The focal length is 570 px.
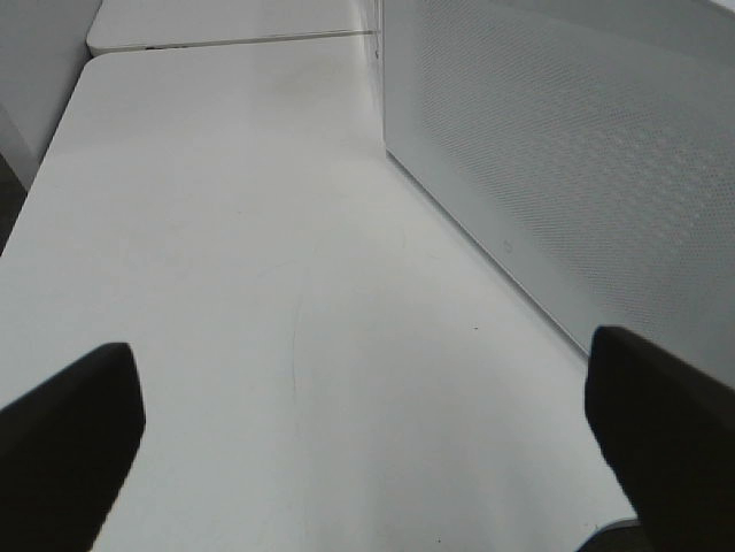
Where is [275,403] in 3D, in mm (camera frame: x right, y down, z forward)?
(-61, 102, 382)

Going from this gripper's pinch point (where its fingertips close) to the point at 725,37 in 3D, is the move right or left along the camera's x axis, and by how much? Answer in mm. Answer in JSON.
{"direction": "right", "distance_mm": 138}

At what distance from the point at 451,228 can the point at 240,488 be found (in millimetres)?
258

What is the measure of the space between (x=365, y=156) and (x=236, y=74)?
0.694ft

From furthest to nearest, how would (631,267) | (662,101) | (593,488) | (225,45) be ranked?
(225,45) → (593,488) → (631,267) → (662,101)

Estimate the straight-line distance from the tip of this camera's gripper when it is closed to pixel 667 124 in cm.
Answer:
21.3

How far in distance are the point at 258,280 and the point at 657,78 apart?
0.308 metres

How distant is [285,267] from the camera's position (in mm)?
459

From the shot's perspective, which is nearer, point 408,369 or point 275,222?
point 408,369

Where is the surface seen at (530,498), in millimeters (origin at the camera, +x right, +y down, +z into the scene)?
(97, 145, 336)

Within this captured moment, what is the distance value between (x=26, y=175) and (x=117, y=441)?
565 mm

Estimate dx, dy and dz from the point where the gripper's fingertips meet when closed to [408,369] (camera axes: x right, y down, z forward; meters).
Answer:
(0.030, 0.051, 0.273)

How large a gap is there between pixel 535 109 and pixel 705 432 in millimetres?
277

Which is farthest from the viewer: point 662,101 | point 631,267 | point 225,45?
point 225,45

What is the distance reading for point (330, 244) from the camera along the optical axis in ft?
1.551

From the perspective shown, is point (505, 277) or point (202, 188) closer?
point (505, 277)

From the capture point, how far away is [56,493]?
91 millimetres

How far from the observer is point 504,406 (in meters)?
0.374

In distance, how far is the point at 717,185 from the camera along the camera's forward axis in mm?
248

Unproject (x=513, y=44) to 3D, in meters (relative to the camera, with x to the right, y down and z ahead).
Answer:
(0.086, -0.119, 0.329)

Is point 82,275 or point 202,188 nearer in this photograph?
point 82,275

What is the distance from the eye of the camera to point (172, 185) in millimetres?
529

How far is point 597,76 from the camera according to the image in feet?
0.931

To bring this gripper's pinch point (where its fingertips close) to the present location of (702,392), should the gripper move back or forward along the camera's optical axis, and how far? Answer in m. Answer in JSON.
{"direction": "back", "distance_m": 0.030}

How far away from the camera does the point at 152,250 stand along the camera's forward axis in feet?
1.565

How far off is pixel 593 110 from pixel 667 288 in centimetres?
9.9

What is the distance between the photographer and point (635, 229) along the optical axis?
300 mm
